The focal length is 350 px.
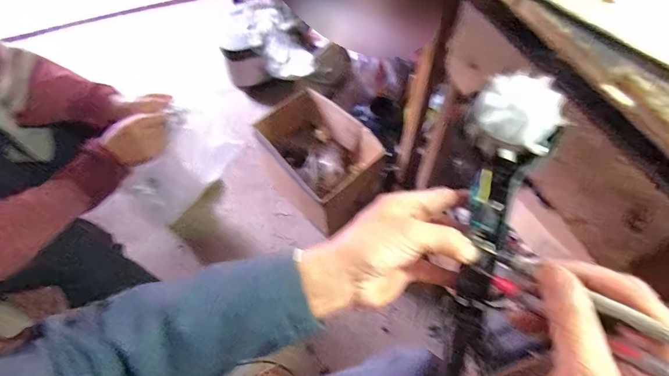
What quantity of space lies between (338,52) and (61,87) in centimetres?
80.5

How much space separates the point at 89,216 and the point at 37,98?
303 millimetres

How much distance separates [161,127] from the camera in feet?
2.324

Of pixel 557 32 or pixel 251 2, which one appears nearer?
pixel 557 32

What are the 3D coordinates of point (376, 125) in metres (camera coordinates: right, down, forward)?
(0.149, -0.221, 1.246)

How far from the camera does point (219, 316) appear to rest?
0.284m

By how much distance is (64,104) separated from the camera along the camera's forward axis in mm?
793

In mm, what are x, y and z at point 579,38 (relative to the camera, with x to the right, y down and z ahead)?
(246, -151, 355)

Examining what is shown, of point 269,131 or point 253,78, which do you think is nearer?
point 269,131

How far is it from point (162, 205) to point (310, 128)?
0.616m

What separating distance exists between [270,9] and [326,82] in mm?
399

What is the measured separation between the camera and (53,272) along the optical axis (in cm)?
65.2

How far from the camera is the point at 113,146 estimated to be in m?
0.664

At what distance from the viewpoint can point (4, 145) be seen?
2.452 feet

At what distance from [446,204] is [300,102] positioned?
0.950 m

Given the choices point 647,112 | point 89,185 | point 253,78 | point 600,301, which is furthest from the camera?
point 253,78

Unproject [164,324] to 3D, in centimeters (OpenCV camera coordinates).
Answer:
(-13.7, 11.0, 28.4)

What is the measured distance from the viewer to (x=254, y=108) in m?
1.580

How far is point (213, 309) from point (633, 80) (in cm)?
41.7

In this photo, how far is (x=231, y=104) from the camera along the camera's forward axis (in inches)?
60.90

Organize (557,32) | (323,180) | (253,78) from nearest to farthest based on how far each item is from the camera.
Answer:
(557,32), (323,180), (253,78)

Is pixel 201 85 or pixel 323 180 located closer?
pixel 323 180

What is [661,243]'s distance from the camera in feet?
1.155
